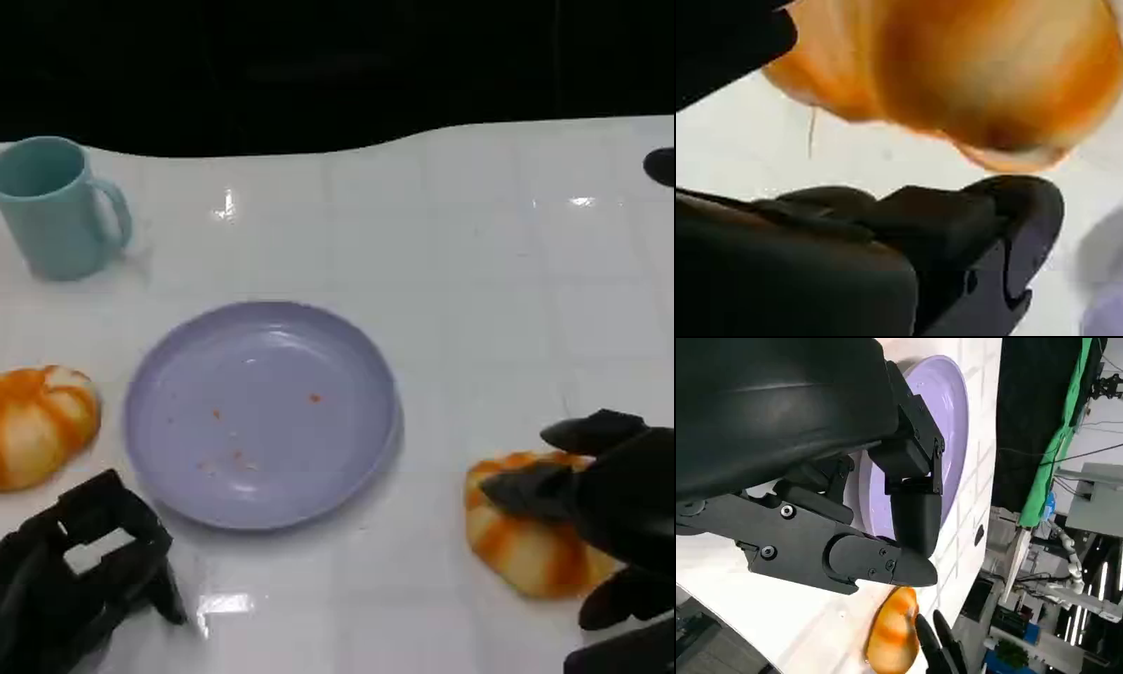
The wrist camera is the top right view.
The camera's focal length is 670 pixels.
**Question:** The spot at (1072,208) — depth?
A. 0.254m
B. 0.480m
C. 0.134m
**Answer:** A

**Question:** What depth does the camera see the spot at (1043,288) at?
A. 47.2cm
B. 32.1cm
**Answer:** B

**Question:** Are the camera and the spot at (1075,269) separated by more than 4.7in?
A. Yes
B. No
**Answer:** A

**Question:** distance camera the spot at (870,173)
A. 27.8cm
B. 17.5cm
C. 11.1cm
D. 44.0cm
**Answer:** A

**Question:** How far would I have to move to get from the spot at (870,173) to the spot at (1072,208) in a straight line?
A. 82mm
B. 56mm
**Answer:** A

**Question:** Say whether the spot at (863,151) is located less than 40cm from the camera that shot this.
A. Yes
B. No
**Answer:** A

